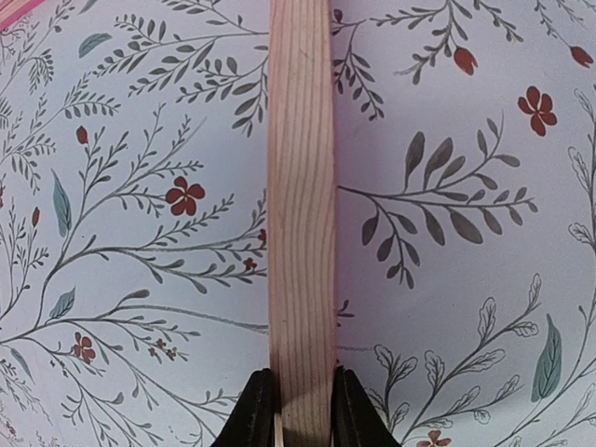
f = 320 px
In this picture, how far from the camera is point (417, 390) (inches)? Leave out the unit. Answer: 3.6
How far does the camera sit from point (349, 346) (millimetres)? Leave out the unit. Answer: 95
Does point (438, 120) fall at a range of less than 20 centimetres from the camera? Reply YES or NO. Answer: YES
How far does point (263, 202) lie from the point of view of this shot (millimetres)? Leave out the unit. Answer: 100
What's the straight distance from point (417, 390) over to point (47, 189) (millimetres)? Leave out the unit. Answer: 177
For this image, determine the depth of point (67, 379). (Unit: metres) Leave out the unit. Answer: 0.118
